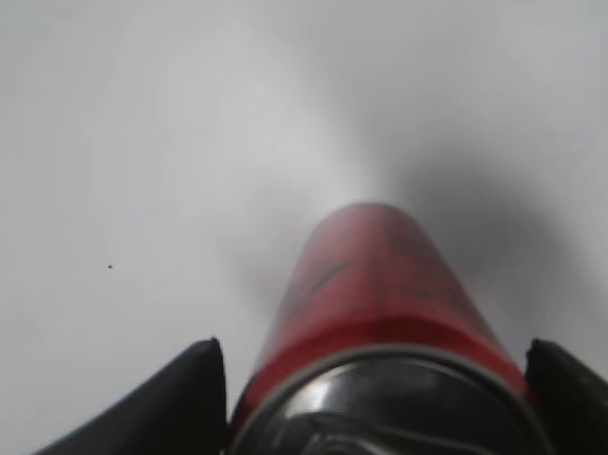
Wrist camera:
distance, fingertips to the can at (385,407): 3.4 centimetres
